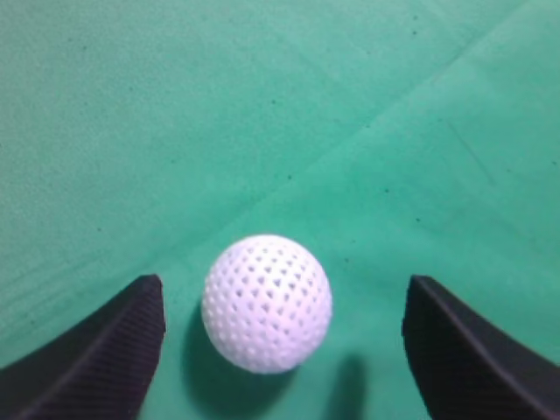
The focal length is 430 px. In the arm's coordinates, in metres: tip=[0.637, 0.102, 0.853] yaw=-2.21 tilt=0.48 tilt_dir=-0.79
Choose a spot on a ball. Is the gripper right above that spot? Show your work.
Ball: pixel (267, 303)
Where the gripper would land: (288, 308)
Gap right in the image ≈ -0.006 m
Gap up in the image ≈ 0.002 m
Image right, in the arm's axes = (cos(yaw), sin(yaw)) = (cos(-2.21), sin(-2.21)) = (-0.597, -0.803)
Image up, in the arm's axes = (-sin(yaw), cos(yaw)) = (0.803, -0.597)
Move = gap right * image right + gap up * image up = -0.006 * (-0.597, -0.803) + 0.002 * (0.803, -0.597) = (0.005, 0.004) m
Goal = tip + move = (0.637, 0.102) + (0.005, 0.004) = (0.642, 0.106) m
Distance to move = sqrt(0.005^2 + 0.004^2) = 0.006 m
Lined up (within 0.02 m)? 0.006 < 0.02, so yes
